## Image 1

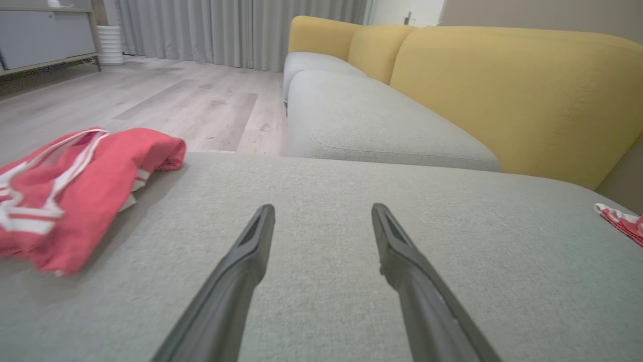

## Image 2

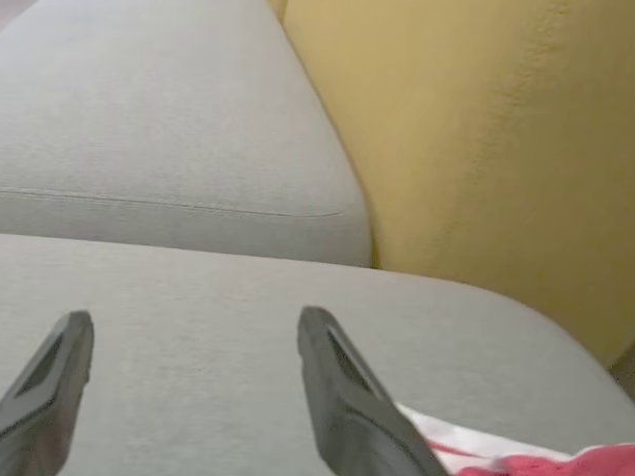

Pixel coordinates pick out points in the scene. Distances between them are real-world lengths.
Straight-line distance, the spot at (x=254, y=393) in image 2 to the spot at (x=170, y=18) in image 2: 85.7 centimeters.
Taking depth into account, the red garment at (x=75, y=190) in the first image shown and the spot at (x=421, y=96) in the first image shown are 127.9 centimeters apart.
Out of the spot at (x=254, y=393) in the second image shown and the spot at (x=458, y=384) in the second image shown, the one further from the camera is the spot at (x=458, y=384) in the second image shown.
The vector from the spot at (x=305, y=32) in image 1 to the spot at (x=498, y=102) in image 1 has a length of 223.9 centimeters.
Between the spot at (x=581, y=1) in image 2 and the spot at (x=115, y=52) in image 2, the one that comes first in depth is the spot at (x=581, y=1) in image 2.
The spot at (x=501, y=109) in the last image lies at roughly 48.5 centimeters from the camera.
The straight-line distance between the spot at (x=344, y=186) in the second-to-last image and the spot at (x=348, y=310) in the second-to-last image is 17.7 centimeters.
